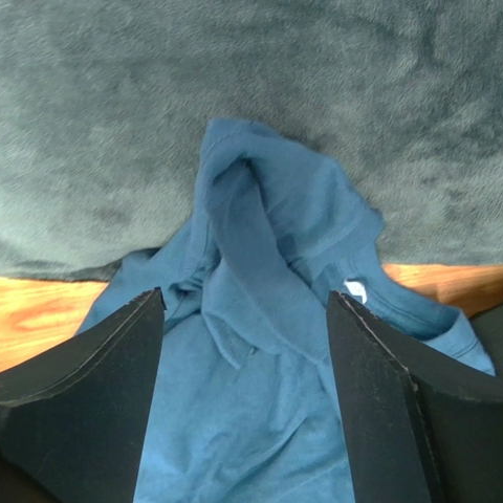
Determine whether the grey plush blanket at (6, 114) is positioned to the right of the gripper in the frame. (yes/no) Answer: No
